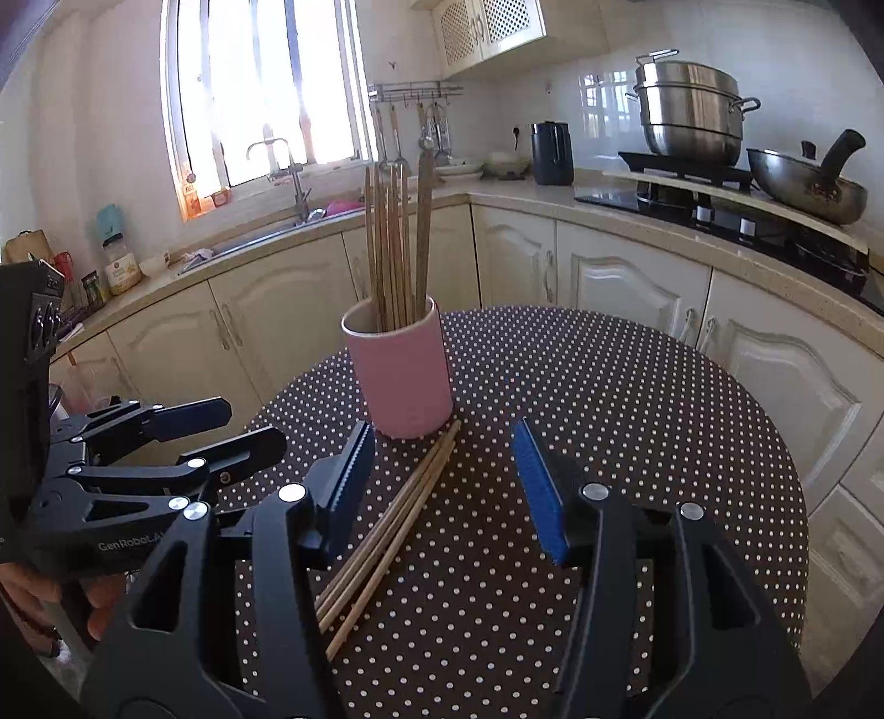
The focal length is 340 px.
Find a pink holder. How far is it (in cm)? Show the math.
Position in the image: (400, 368)
Edge pixels: (356, 374), (445, 359)
Size in the image = √((445 − 356)² + (374 − 359)²) = 90 px
Physical size ≈ 7.3 cm
Depth = focal length × physical size ÷ size in the image = 340 × 7.3 ÷ 90 = 27.6 cm
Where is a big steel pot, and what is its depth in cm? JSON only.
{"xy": [679, 110], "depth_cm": 46.5}
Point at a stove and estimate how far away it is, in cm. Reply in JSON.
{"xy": [683, 206], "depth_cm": 59.0}
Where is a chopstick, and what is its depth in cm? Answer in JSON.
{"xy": [440, 460], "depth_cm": 25.9}
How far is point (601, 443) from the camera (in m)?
0.25
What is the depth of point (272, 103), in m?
1.09
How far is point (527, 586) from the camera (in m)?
0.17
